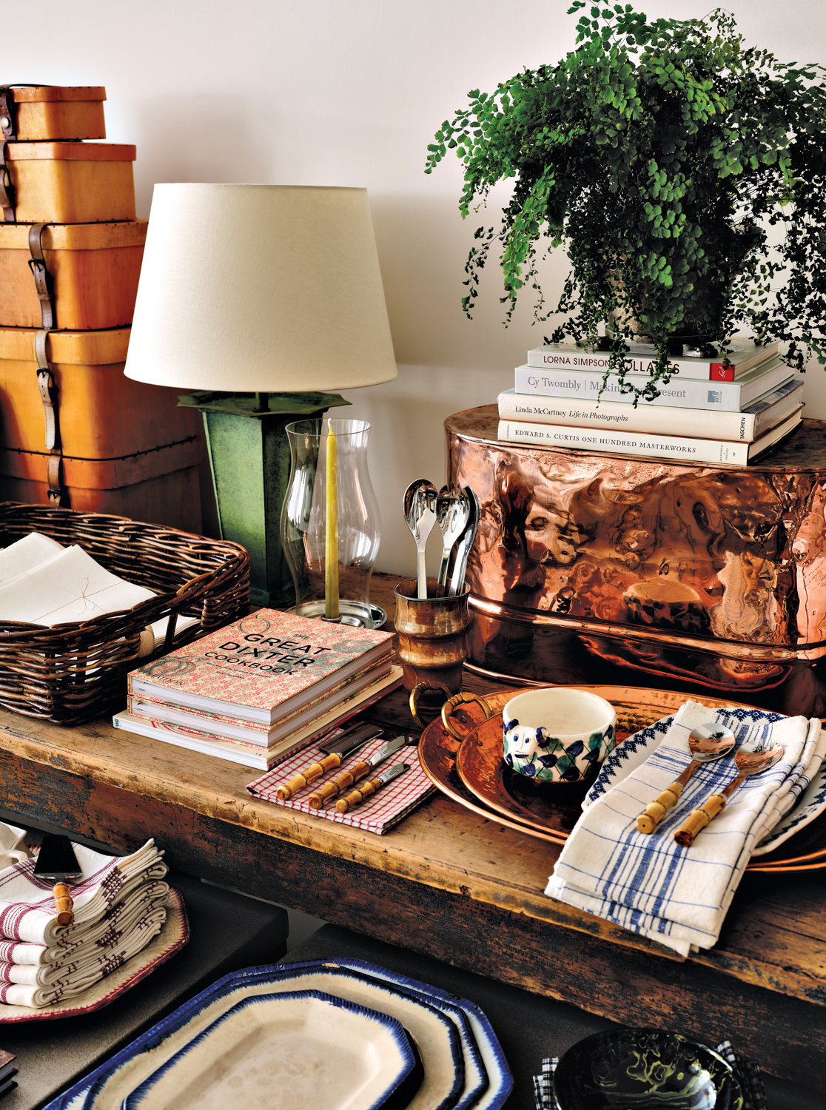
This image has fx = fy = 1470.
object width the table lamp (metres)	0.3
the cookbook with red patterned cover at 260,665 max extent (metres)	0.3
the hurricane glass candle holder width across (metres)	0.1
lens-to-silver serving spoon at 421,524 distance (metres)	1.6
physical length of the table lamp (metres)	0.5
the red checkered napkin at 368,809 vs the table lamp nearer	red checkered napkin
the yellow taper candle depth estimate (metres)	1.7
